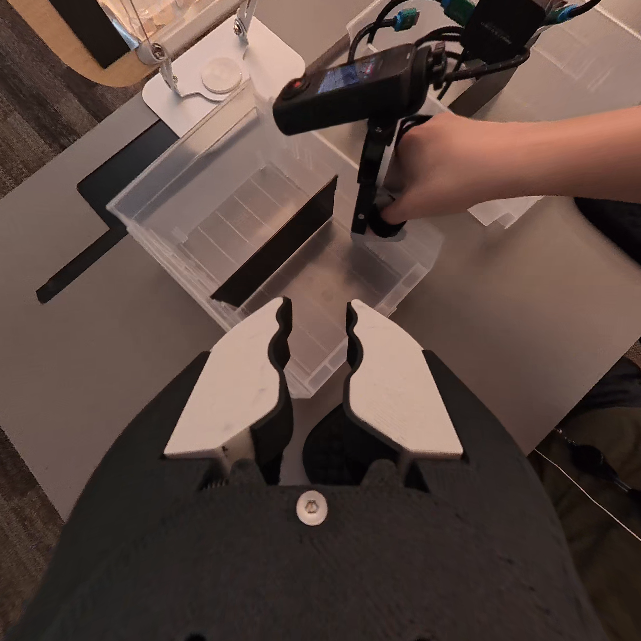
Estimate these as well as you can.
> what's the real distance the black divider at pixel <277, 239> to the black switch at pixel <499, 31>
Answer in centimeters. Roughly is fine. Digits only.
30
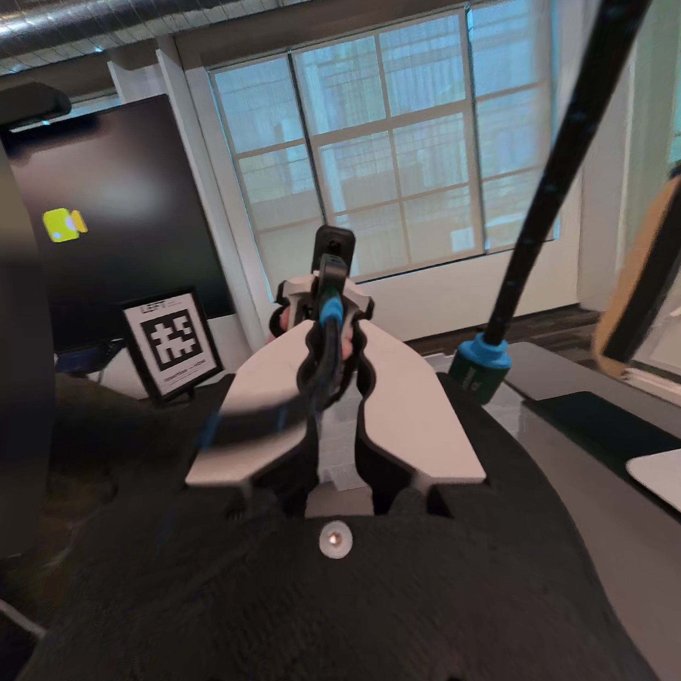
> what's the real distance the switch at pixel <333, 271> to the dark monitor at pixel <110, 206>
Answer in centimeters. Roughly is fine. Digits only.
167
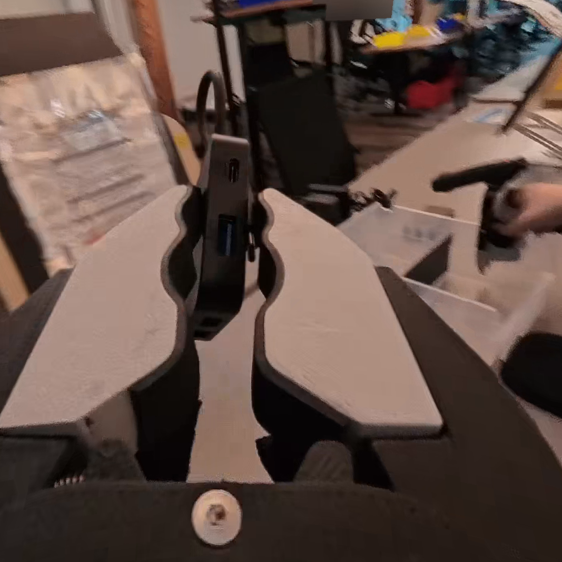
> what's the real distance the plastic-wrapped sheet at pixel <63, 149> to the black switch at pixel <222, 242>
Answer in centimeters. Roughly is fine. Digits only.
50
